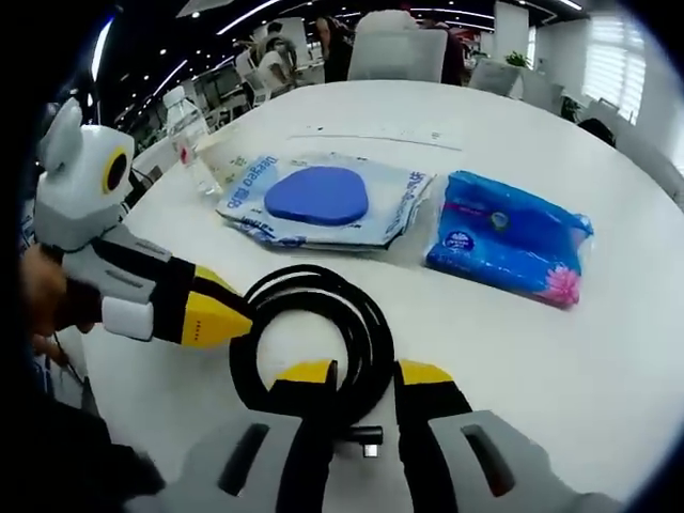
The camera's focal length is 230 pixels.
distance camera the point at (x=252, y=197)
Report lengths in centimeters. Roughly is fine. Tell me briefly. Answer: The point at (x=252, y=197) lies at roughly 23 centimeters from the camera.
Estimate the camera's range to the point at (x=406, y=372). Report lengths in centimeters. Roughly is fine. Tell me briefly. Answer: In this image, the depth of the point at (x=406, y=372) is roughly 9 centimeters.
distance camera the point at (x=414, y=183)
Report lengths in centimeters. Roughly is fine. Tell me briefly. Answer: In camera coordinates, the point at (x=414, y=183) has a depth of 21 centimeters.
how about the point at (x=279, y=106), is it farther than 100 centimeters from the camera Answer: No.
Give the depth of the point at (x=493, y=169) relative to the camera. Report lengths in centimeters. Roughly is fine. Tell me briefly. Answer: The depth of the point at (x=493, y=169) is 24 centimeters.
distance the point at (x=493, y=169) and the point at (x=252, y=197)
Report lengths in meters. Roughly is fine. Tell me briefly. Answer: The 3D distance between the point at (x=493, y=169) and the point at (x=252, y=197) comes to 0.29 meters.
